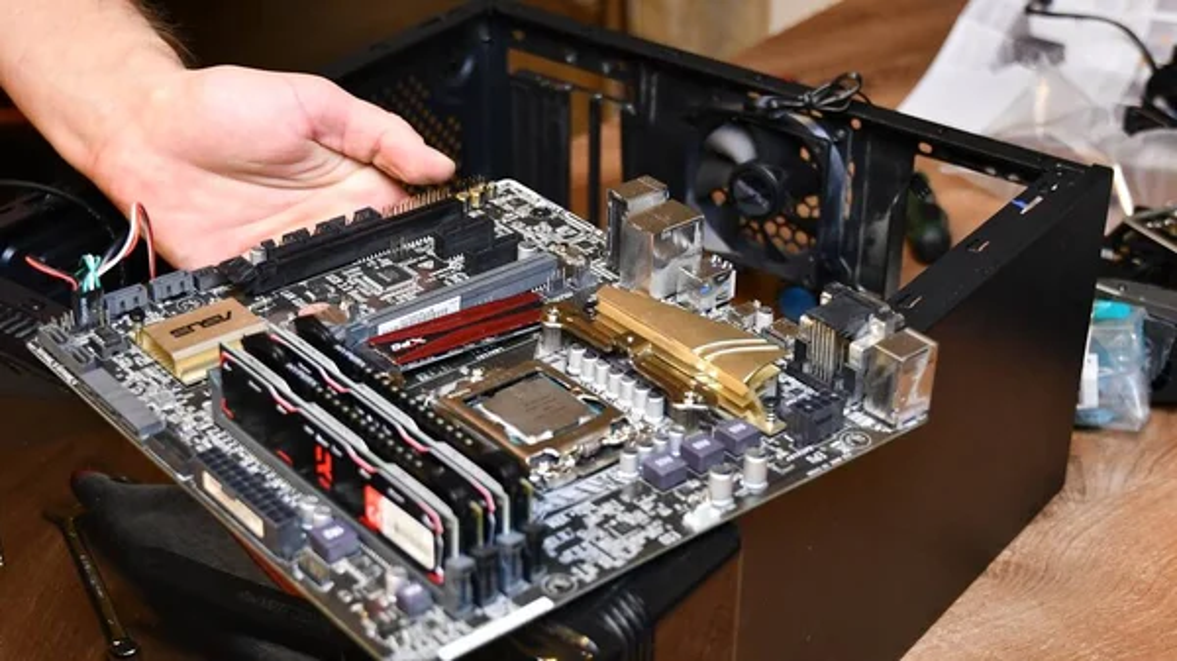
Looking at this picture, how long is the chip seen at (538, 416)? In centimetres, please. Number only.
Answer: 6.5
